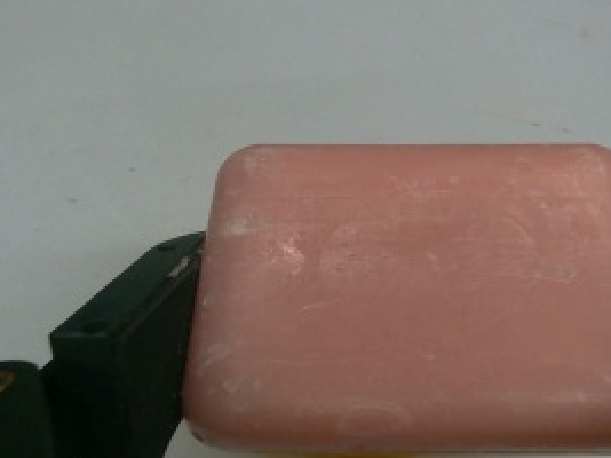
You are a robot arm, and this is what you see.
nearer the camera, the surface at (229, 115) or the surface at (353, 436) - the surface at (353, 436)
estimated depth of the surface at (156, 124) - 24 centimeters
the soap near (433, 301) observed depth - 7 centimeters
